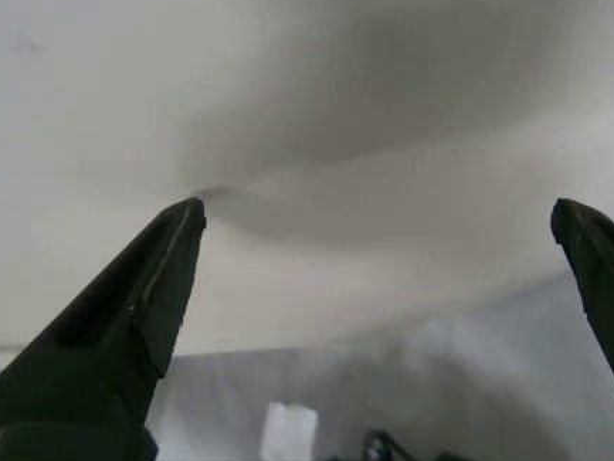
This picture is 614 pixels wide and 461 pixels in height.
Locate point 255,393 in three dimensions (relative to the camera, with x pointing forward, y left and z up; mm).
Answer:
(906, 95, -309)

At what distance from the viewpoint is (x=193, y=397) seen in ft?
3.228

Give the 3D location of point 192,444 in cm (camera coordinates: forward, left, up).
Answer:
(97.9, 23.1, -43.5)

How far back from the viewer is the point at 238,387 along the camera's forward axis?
36.62 inches

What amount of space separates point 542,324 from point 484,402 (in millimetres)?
143

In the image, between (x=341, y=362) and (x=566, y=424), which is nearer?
(x=566, y=424)

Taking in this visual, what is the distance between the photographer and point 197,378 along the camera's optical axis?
0.986 metres

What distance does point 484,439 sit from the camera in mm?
663

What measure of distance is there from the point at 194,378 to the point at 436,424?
1.683 feet

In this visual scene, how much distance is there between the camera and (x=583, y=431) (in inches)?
23.48

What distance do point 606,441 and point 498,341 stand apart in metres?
0.180

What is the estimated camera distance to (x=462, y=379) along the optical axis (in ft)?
2.269

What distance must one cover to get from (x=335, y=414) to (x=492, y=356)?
0.944 ft

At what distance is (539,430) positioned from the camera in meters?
0.625

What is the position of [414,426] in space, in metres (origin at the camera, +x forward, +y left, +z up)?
(0.721, -0.169, -0.305)

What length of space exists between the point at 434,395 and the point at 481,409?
0.072 m

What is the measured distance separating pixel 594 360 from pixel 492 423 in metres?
0.168

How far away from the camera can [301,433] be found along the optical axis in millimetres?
827

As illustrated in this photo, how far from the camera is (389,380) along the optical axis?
75.6cm
